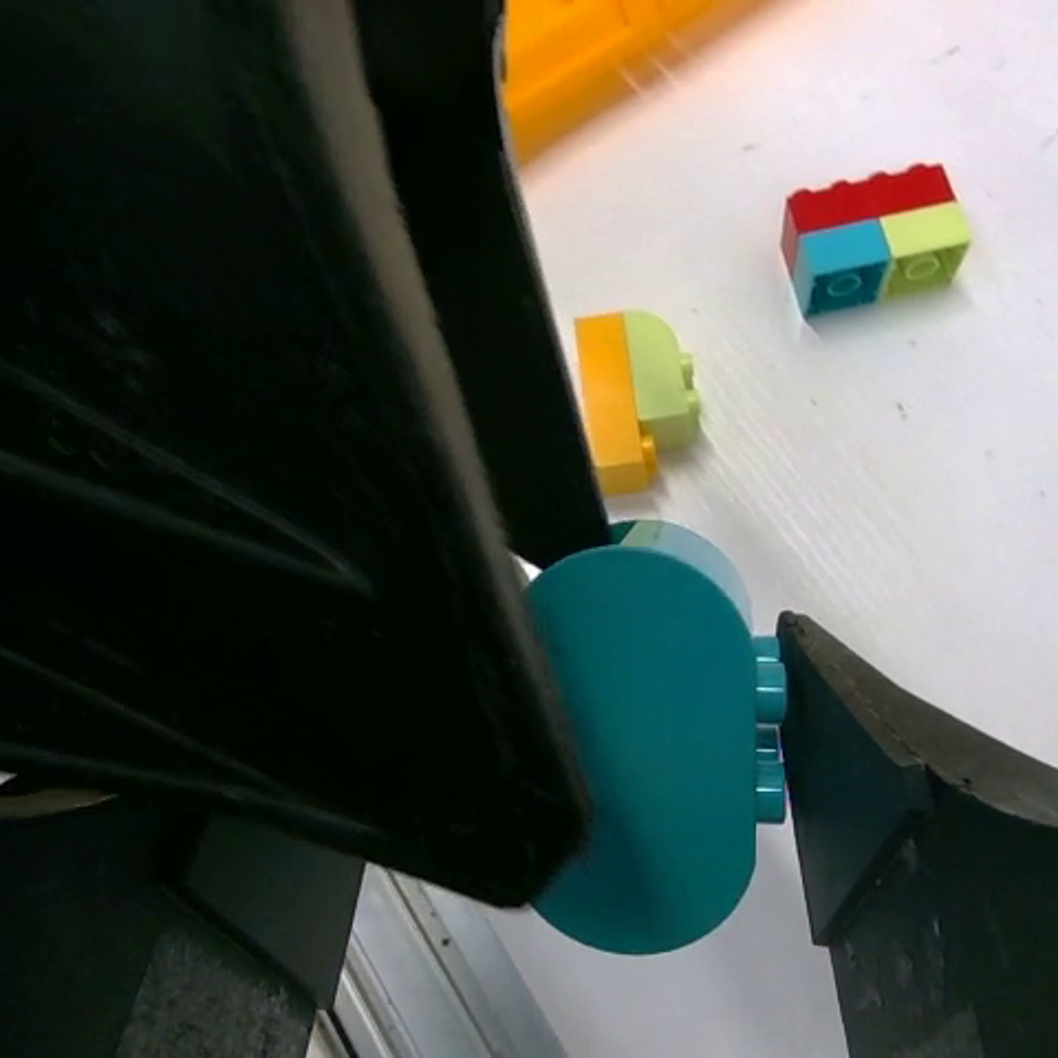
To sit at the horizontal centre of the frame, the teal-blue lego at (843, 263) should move left.
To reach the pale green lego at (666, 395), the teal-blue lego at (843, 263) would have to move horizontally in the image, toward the left.
